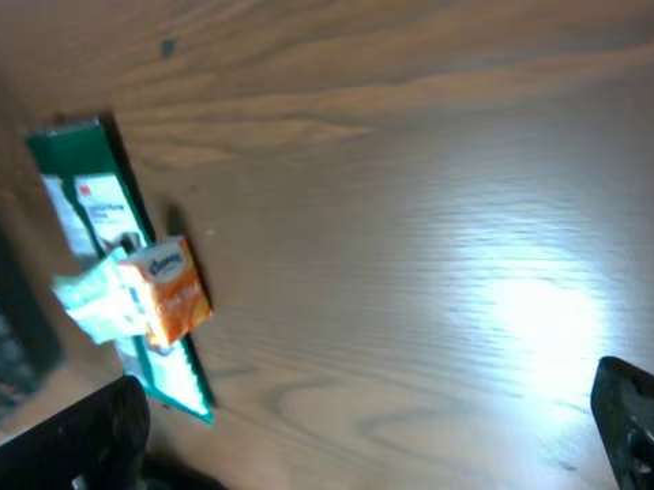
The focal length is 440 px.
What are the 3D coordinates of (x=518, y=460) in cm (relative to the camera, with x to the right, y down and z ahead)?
(12.2, 13.8, 27.2)

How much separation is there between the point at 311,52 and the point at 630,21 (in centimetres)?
14.6

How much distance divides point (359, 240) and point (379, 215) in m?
0.02

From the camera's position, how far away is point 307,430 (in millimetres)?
389

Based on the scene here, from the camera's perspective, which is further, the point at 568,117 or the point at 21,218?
the point at 21,218

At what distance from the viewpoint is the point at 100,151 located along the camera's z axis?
361 mm

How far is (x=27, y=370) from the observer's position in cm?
59.0

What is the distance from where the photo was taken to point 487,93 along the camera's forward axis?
0.637 ft

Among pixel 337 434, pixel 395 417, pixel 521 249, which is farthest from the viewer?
pixel 337 434

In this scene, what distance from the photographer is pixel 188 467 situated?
1.876 feet

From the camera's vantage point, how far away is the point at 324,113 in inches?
9.68

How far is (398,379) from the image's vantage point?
0.987 ft

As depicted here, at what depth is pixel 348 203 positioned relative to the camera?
26.3cm

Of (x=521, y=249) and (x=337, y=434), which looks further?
(x=337, y=434)

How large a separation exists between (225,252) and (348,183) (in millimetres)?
134

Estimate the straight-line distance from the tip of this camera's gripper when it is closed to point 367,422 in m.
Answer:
0.27

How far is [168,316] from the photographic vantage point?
353 millimetres

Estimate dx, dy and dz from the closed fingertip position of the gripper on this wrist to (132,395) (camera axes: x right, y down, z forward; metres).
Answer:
(-0.047, -0.003, 0.001)

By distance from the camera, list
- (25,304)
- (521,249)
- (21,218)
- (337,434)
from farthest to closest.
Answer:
(25,304) → (21,218) → (337,434) → (521,249)

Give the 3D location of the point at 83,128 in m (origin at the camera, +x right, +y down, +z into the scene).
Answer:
(-0.193, -0.093, 0.364)

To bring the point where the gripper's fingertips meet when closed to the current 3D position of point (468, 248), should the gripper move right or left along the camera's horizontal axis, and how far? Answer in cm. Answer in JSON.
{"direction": "right", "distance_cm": 6.9}

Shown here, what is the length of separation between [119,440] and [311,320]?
9.33 inches

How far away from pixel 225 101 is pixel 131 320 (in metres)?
0.23

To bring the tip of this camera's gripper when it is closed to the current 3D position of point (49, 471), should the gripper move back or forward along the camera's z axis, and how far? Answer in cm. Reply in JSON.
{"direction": "back", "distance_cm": 2.2}

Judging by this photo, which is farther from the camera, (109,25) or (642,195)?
(109,25)

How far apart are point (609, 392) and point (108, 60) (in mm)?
363

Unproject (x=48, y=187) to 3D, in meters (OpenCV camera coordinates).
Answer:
(-0.259, -0.054, 0.430)
